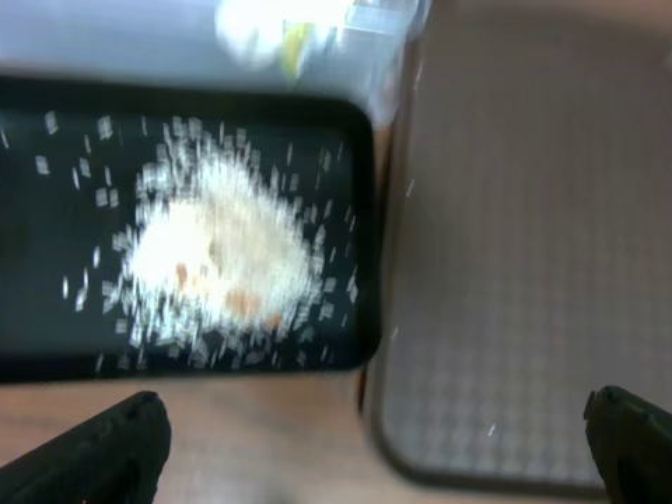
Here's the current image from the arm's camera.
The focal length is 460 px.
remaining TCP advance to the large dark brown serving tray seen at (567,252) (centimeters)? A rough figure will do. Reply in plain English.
The large dark brown serving tray seen at (567,252) is 24 cm ahead.

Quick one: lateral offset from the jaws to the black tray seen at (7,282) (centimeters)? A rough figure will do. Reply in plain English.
Roughly 22 cm to the left for the black tray seen at (7,282).

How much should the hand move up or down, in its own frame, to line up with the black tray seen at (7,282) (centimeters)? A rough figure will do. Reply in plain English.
The up/down offset of the black tray seen at (7,282) from the tool axis, in the end effector's frame, is 7 cm down.

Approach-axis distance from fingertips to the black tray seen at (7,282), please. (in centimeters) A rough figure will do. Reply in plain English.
Something like 17 cm.

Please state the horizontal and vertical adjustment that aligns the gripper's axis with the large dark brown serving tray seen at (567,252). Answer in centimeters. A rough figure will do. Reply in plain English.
The sideways and vertical offset from the gripper's axis to the large dark brown serving tray seen at (567,252) is 15 cm to the right and 8 cm down.

